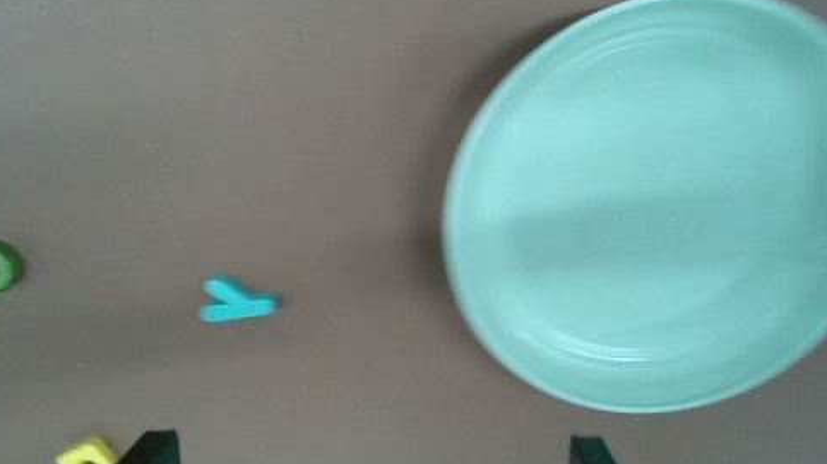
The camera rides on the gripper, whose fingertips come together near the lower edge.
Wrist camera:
[request] For the green plate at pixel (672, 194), give the up-or-down offset from the gripper's boresight in the wrist image.
[reply] Up 5.0 cm
[request] The gripper must shift which way to line up with the green plate, left or right?
[reply] Right
[request] Quick check: fingertips to the green plate, along the approach axis, how far?
[reply] About 15.1 cm
